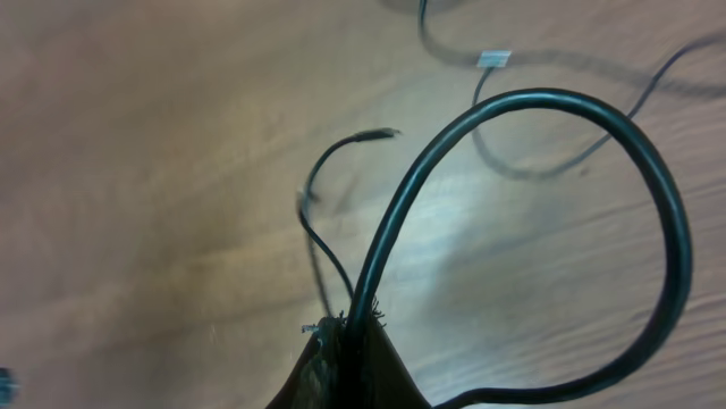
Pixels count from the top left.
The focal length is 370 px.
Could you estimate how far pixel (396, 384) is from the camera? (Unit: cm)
6.1 cm
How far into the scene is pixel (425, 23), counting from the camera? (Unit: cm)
39.9 cm
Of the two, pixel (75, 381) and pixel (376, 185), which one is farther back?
Pixel (75, 381)
